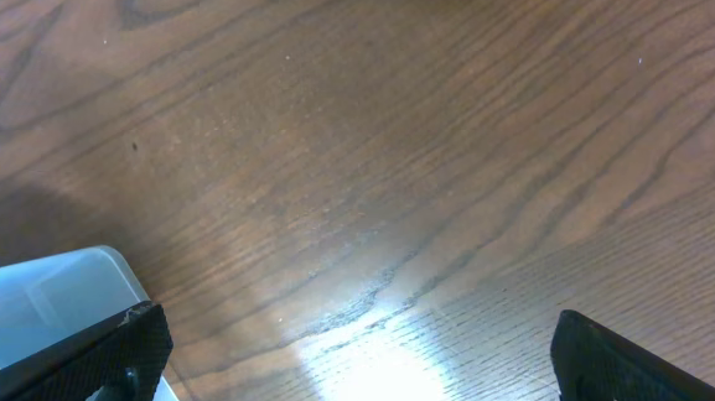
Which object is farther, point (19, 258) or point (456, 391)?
point (19, 258)

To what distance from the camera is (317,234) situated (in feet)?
0.856

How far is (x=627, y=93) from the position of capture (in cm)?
22.8

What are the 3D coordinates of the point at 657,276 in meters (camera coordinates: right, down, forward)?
(0.180, 0.046, 0.241)

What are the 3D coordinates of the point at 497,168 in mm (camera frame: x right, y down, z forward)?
(84, -19, 242)

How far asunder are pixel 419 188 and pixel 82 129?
9.06 inches

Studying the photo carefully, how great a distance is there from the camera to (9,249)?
289 millimetres

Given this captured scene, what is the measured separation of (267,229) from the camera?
0.264 meters

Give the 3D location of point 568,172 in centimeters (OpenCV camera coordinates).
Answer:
(12.5, -1.7, 23.8)

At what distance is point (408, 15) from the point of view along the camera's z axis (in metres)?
0.235

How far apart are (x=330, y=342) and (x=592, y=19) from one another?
25.4 cm

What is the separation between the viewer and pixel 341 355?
27.1 cm

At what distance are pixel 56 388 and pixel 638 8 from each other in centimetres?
29.3

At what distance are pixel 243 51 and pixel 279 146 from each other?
6.3 centimetres

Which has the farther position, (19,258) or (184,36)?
(19,258)

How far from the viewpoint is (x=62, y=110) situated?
26.9cm

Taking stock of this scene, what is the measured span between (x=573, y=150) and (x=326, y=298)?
0.178m

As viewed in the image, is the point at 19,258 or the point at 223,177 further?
the point at 19,258

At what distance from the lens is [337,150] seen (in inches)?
9.90

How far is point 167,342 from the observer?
99 millimetres

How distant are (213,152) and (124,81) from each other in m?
0.077
